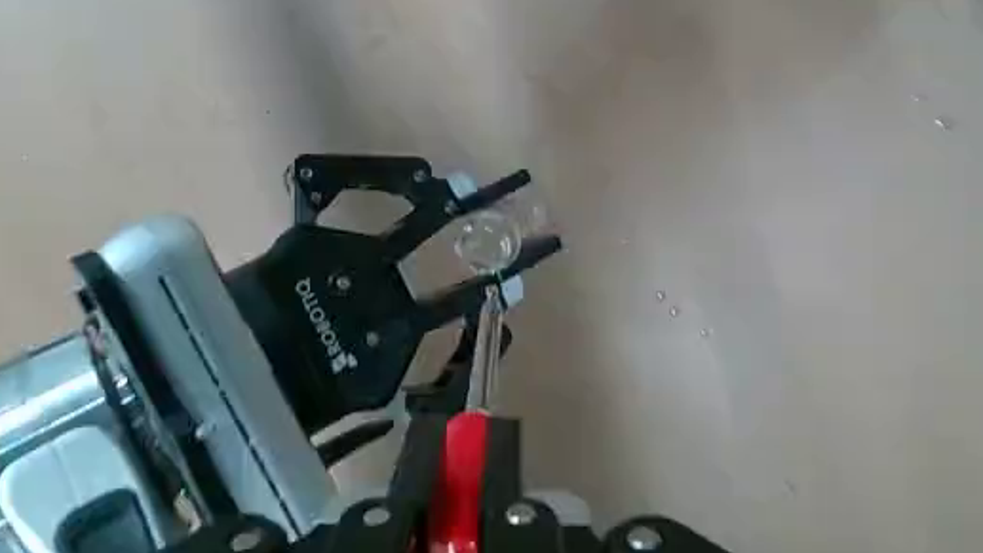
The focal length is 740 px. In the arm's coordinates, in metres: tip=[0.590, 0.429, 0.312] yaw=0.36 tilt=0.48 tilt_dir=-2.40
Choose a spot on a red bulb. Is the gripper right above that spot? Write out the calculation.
Red bulb: pixel (461, 491)
Where the gripper would land: (731, 150)
Gap right in the image ≈ 0.010 m (measured parallel to the ground, though from here the point appears left of the landing spot)
Gap up in the image ≈ 0.010 m (measured parallel to the ground, though from here the point appears below the landing spot)
Image right, in the arm's axes = (cos(yaw), sin(yaw)) = (cos(0.36), sin(0.36)) = (0.936, 0.352)
Image up, in the arm's axes = (-sin(yaw), cos(yaw)) = (-0.352, 0.936)
Move = gap right * image right + gap up * image up = 0.010 * (0.936, 0.352) + 0.010 * (-0.352, 0.936) = (0.006, 0.013) m
Target = tip + move = (0.590, 0.429) + (0.006, 0.013) = (0.596, 0.442) m
Distance to move = sqrt(0.006^2 + 0.013^2) = 0.014 m
Lined up (within 0.02 m)? 0.014 < 0.02, so yes
